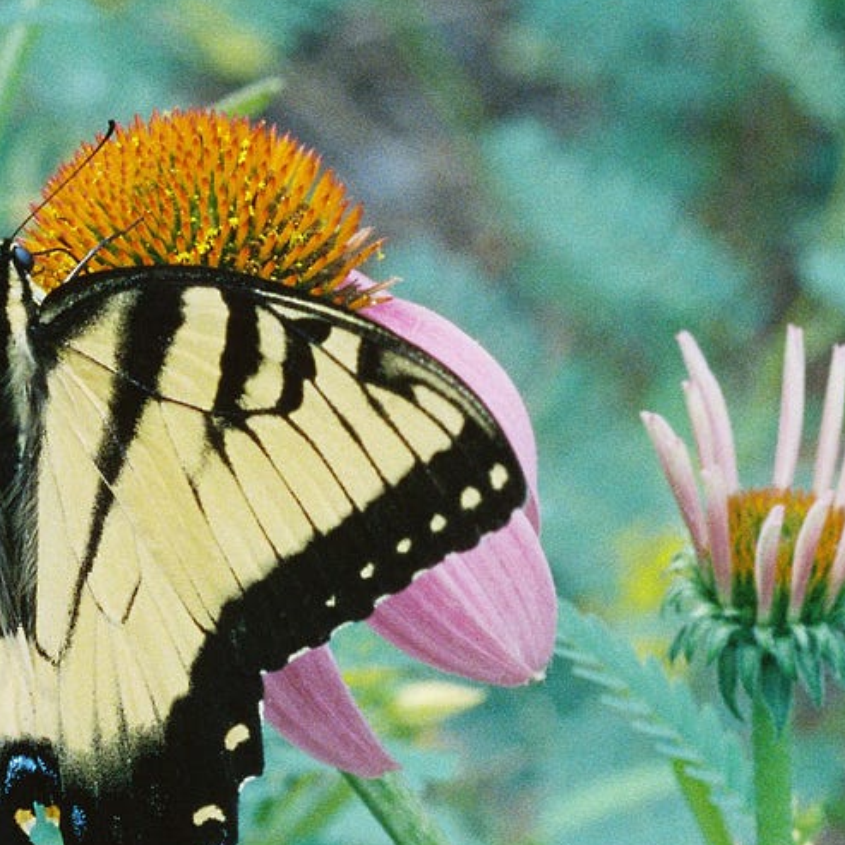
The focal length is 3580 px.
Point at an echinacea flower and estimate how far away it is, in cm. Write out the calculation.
Pixel: (312, 257)
Opposite edges: (158, 117), (503, 686)
Size in pixels = √((503 − 158)² + (686 − 117)²) = 665 px
Actual size ≈ 5.2 cm
Distance = focal length × actual size ÷ size in pixels = 3580 × 5.2 ÷ 665 = 28.0 cm
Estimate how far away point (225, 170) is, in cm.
28.0
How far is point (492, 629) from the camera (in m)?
0.256
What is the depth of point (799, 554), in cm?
25.0
